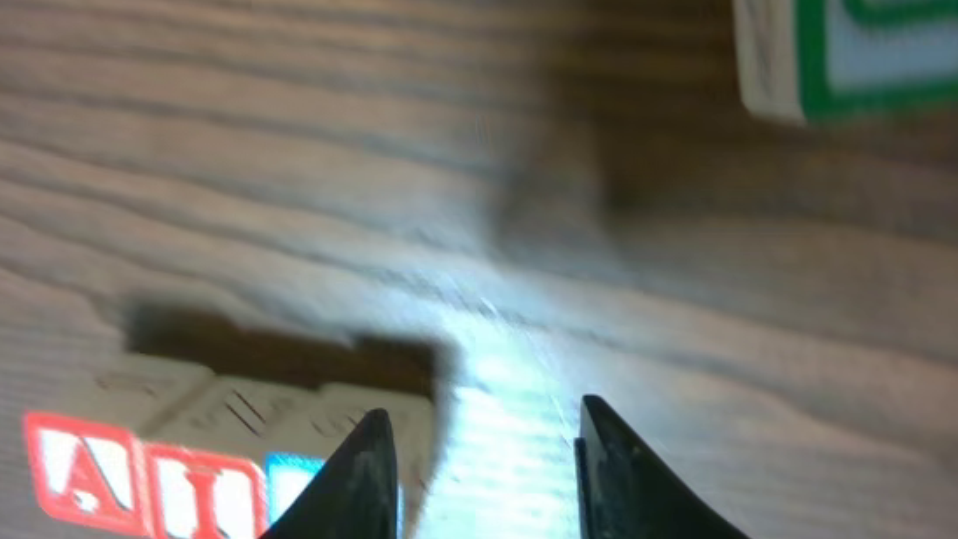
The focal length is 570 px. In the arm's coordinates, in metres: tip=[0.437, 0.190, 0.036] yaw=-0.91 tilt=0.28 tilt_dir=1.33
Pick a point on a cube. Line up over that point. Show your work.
Cube: at (885, 20)
Going straight down, the gripper lands at: (501, 355)
Error right in the image ≈ 0.058 m
Error up in the image ≈ 0.068 m
Image right, in the arm's axes = (cos(yaw), sin(yaw)) = (cos(-0.91), sin(-0.91)) = (0.614, -0.790)
Image up, in the arm's axes = (-sin(yaw), cos(yaw)) = (0.790, 0.614)
Move = error right × image right + error up × image up = 0.058 × (0.614, -0.790) + 0.068 × (0.790, 0.614) = (0.089, -0.004) m
Target = tip + move = (0.437, 0.190) + (0.089, -0.004) = (0.526, 0.186) m
Length of the move = √(0.089² + (-0.004)²) = 0.089 m
Lined up already (within 0.02 m)? 0.089 ≥ 0.02, so no
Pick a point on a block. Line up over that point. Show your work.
Block: at (128, 396)
Going straight down, the gripper lands at: (501, 355)
Error right in the image ≈ -0.088 m
Error up in the image ≈ -0.010 m
Image right, in the arm's axes = (cos(yaw), sin(yaw)) = (cos(-0.91), sin(-0.91)) = (0.614, -0.790)
Image up, in the arm's axes = (-sin(yaw), cos(yaw)) = (0.790, 0.614)
Move = error right × image right + error up × image up = -0.088 × (0.614, -0.790) + (-0.010) × (0.790, 0.614) = (-0.062, 0.063) m
Target = tip + move = (0.437, 0.190) + (-0.062, 0.063) = (0.375, 0.253) m
Length of the move = √((-0.062)² + 0.063²) = 0.088 m
Lined up already (within 0.02 m)? 0.088 ≥ 0.02, so no
